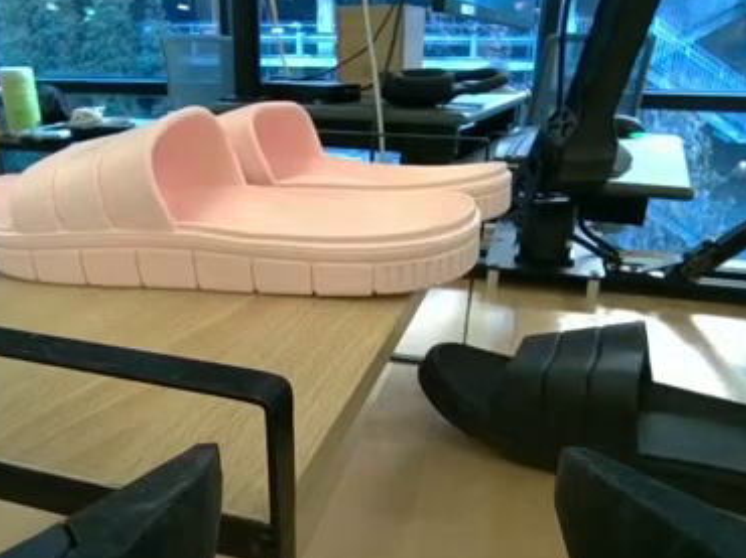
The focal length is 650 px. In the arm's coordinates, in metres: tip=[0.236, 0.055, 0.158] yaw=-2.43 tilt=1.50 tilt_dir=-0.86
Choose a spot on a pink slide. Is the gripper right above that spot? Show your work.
Pink slide: pixel (134, 212)
Spot straight below the gripper: below the picture
Offset right in the picture ~ -0.094 m
Offset up in the picture ~ 0.180 m
Picture right, in the arm's axes = (cos(yaw), sin(yaw)) = (cos(-2.43), sin(-2.43)) = (-0.757, -0.653)
Picture up, in the arm's axes = (-sin(yaw), cos(yaw)) = (0.653, -0.757)
Move = offset right * picture right + offset up * picture up = -0.094 * (-0.757, -0.653) + 0.180 * (0.653, -0.757) = (0.189, -0.075) m
Target = tip + move = (0.236, 0.055) + (0.189, -0.075) = (0.425, -0.020) m
Length of the move = sqrt(0.189**2 + (-0.075)**2) = 0.203 m
Lined up (within 0.02 m)? 0.203 >= 0.02, so no
